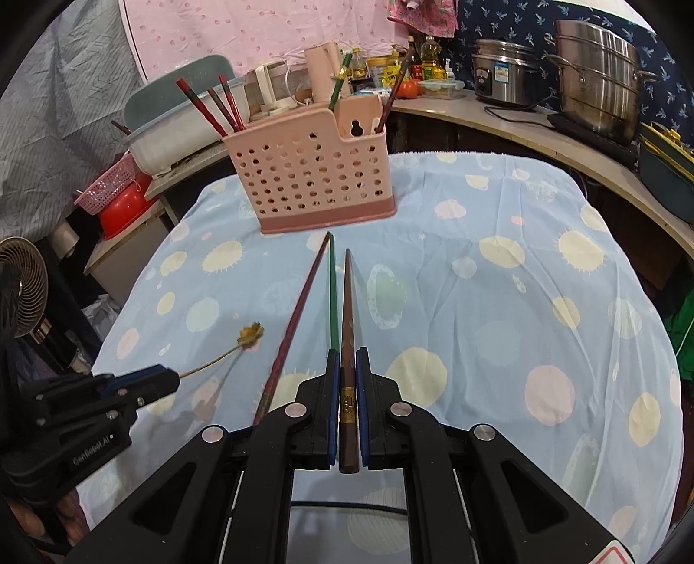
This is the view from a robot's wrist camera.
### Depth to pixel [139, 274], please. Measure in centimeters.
67.1 centimeters from the camera.

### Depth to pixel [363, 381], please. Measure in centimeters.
9.3 centimeters from the camera.

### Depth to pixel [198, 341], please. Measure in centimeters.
24.5 centimeters from the camera.

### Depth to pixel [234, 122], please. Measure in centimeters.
27.5 centimeters from the camera.

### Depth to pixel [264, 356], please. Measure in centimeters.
22.2 centimeters from the camera.

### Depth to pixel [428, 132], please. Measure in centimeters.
80.1 centimeters from the camera.

